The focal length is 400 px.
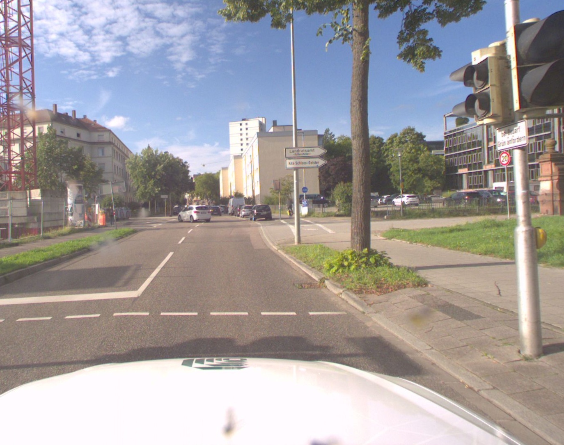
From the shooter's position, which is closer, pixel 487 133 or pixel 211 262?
pixel 211 262

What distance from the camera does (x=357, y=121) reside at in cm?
790

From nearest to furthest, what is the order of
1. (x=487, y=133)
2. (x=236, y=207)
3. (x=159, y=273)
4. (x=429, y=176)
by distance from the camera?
1. (x=159, y=273)
2. (x=236, y=207)
3. (x=487, y=133)
4. (x=429, y=176)

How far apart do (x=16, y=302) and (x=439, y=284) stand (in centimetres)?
711

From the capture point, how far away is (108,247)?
15758 mm

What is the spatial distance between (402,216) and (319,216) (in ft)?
25.1

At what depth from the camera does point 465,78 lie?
4.21 m

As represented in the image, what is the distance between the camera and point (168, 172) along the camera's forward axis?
61.0 m

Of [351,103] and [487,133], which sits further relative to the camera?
[487,133]

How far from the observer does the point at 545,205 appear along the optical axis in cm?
2027

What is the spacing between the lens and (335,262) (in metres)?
8.13

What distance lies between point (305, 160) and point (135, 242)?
890cm

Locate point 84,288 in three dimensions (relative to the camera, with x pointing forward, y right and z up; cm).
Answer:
(738, -393, -132)

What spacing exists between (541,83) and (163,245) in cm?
1387

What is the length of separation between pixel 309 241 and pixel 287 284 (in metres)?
6.45

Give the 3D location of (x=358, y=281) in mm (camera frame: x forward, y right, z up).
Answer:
(7151, 1216, -980)

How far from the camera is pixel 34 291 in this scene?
23.6 feet

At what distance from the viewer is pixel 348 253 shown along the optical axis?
8.30m

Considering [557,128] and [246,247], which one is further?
[557,128]

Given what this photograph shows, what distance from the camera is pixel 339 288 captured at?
720cm

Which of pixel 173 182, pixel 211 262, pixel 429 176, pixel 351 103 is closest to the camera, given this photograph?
pixel 351 103

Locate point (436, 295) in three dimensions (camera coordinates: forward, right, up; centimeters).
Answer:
(636, 215, -104)

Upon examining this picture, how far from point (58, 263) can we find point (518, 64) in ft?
39.0
